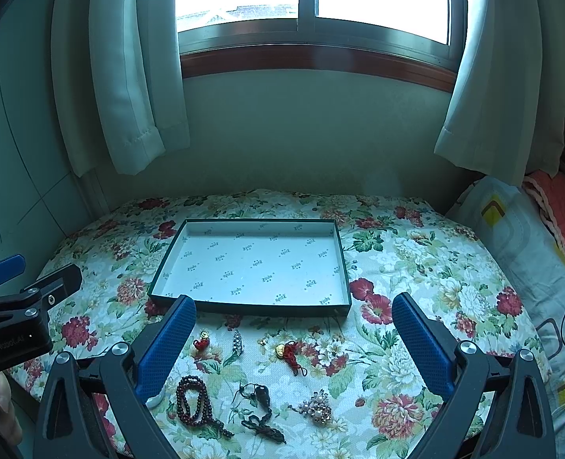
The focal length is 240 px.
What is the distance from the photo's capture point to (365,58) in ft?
1.615

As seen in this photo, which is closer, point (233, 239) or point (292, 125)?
point (233, 239)

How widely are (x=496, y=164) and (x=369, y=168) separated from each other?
407 millimetres

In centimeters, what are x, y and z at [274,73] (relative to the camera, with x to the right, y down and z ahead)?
(-2.6, -40.7, 53.6)

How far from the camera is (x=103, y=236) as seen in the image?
52.7 cm

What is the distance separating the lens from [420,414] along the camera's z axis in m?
0.210

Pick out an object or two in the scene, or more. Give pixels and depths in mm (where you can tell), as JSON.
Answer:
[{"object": "dark red bead bracelet", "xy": [192, 399]}, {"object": "black cord pendant", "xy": [262, 395]}, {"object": "empty dark-rimmed tray", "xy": [251, 309], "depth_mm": 347}, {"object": "pearl brooch", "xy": [316, 402], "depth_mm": 241}, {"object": "crystal brooch", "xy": [237, 342], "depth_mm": 318}, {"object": "red charm", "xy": [202, 342], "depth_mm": 314}]

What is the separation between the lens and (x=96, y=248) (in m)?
0.489

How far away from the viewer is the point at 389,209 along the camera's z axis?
2.022 feet

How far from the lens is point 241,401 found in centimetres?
25.4

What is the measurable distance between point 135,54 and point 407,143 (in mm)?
781

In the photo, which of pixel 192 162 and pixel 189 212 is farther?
pixel 192 162

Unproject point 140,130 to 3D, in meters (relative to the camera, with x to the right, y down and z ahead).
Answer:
(-0.328, -0.226, 0.450)

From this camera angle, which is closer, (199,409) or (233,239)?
(199,409)

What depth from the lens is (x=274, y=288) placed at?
403 millimetres

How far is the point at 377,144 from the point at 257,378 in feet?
2.171

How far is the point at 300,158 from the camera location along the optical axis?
0.677 m

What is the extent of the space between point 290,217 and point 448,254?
383 mm
